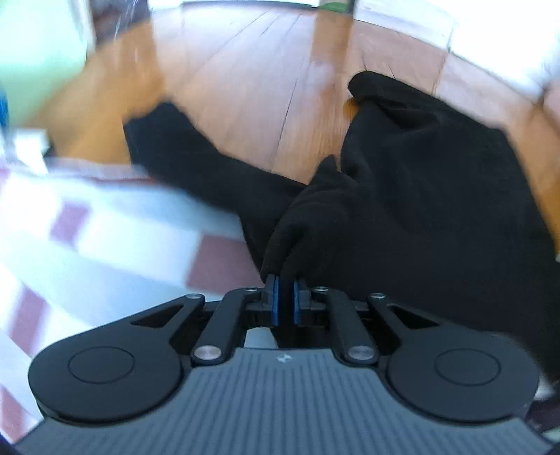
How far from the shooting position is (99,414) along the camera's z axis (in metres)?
0.04

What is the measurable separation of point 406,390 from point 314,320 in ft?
0.18

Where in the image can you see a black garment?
(420, 196)

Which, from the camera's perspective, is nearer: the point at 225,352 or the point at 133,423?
the point at 133,423

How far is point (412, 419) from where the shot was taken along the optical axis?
0.04 meters

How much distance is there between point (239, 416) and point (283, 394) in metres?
0.01

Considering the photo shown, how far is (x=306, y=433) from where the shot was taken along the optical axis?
41 millimetres

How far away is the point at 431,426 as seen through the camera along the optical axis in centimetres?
3.6

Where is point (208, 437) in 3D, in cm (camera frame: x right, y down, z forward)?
(-1.4, 4.2, 3.9)

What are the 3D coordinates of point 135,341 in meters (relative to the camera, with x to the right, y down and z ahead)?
(-0.043, 0.034, 0.065)

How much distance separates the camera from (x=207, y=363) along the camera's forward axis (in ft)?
0.20

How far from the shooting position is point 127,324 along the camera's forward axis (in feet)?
0.24

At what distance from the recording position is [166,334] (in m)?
0.07

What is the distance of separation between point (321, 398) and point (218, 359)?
2.9 centimetres

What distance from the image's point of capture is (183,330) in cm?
7.8

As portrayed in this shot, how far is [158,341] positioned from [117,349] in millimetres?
13

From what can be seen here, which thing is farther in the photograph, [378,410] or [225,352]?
[225,352]
